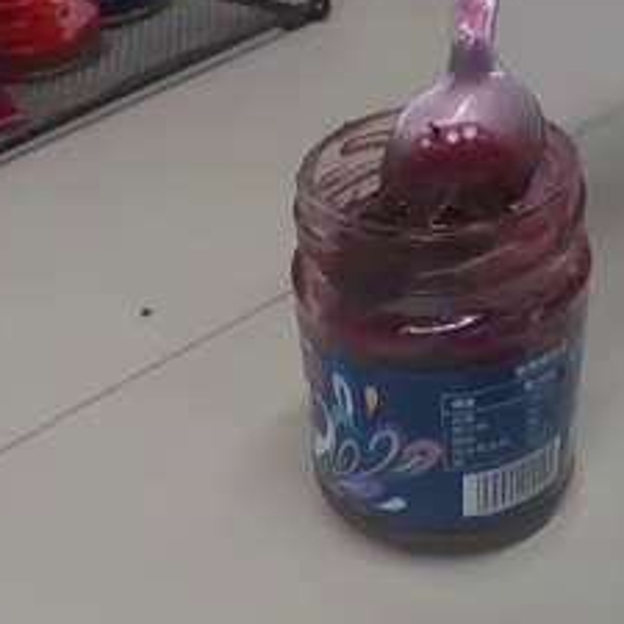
Input: How wide should I open the fingers to get around the dark jam near [439, 306]?
A) 2 inches
B) 5 inches
C) 1 inch
D) 10 inches
Output: A
